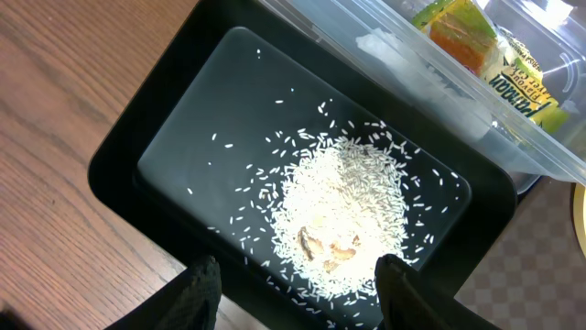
> Tell me the distance from the viewpoint to pixel column 264, row 214.
25.0 centimetres
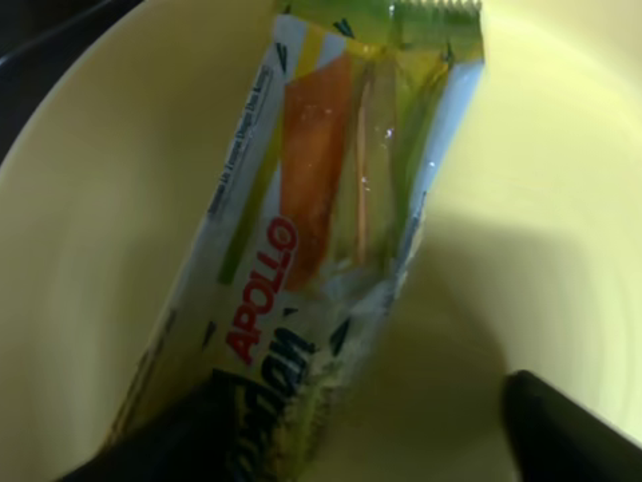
> Tell me the distance from the viewpoint to pixel column 506, row 190.
10.2 centimetres
